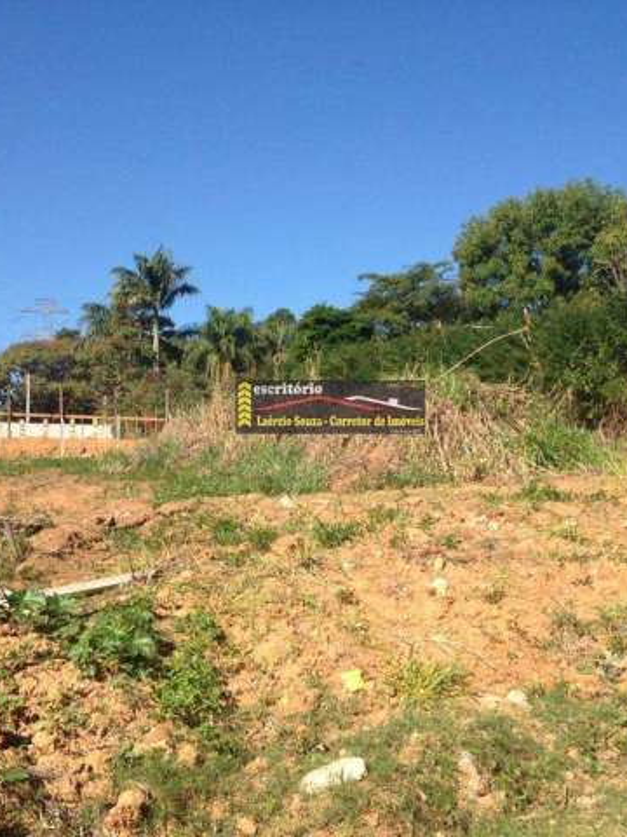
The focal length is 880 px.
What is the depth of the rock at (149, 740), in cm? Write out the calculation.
Endpoints: (134, 744), (169, 744)
True size ≈ 14.5 cm
Apparent size = 169 - 134 = 35 px
Distance = focal length · true size / apparent size = 880 · 14.5 / 35 = 364.6 cm
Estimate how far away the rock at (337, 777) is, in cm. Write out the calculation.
Endpoints: (299, 784), (366, 764)
True size ≈ 27.4 cm
Apparent size = √((366 - 299)² + (784 - 764)²) = 70 px
Distance = focal length · true size / apparent size = 880 · 27.4 / 70 = 344.5 cm
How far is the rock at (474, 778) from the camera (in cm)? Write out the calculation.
Endpoints: (465, 750), (476, 801)
True size ≈ 20.5 cm
Apparent size = √((476 - 465)² + (801 - 750)²) = 52 px
Distance = focal length · true size / apparent size = 880 · 20.5 / 52 = 346.9 cm
